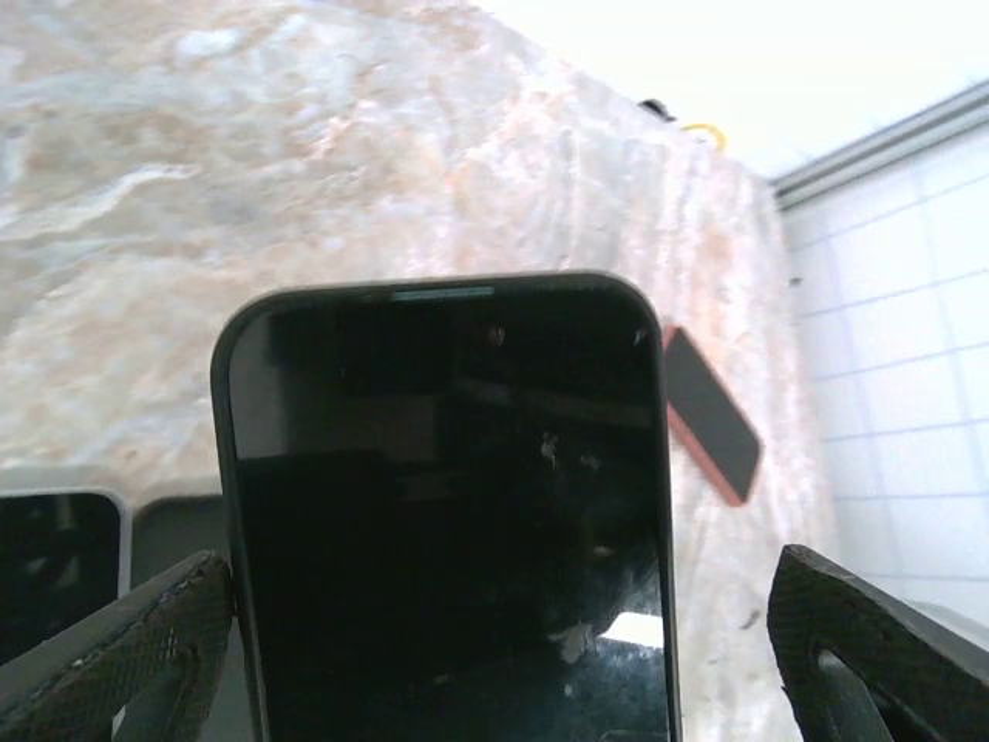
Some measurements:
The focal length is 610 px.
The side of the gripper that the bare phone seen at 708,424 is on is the right.
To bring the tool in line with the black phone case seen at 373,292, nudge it left.
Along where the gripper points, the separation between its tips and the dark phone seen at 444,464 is 1 cm.
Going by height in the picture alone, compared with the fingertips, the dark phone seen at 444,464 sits higher.
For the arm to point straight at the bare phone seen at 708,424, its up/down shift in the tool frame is 18 cm down.
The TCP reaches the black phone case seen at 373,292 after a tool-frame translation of 2 cm to the left, 4 cm up and 2 cm forward.
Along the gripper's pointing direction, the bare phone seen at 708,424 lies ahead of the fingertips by 33 cm.
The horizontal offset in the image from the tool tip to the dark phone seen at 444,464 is 1 cm to the left.
